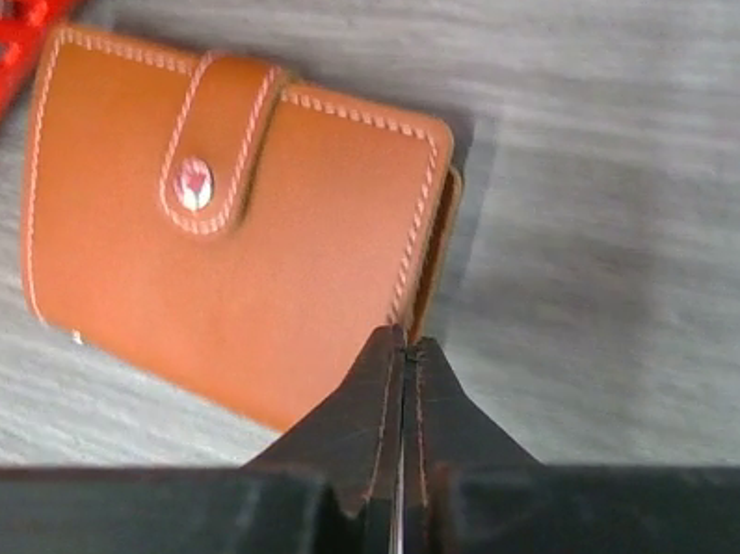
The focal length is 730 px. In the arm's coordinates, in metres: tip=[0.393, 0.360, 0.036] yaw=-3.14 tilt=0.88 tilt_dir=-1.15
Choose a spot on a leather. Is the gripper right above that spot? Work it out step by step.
Leather: at (248, 298)
Going straight down, the gripper lands at: (433, 340)
Gap right in the image ≈ -0.036 m
Gap up in the image ≈ 0.009 m
Image right, in the arm's axes = (cos(yaw), sin(yaw)) = (cos(-3.14), sin(-3.14)) = (-1.000, -0.002)
Image up, in the arm's axes = (-sin(yaw), cos(yaw)) = (0.002, -1.000)
Move = gap right × image right + gap up × image up = -0.036 × (-1.000, -0.002) + 0.009 × (0.002, -1.000) = (0.036, -0.009) m
New position = tip + move = (0.393, 0.360) + (0.036, -0.009) = (0.429, 0.351) m
Length of the move = √(0.036² + (-0.009)²) = 0.037 m
Lined up (within 0.02 m)? 0.037 ≥ 0.02, so no
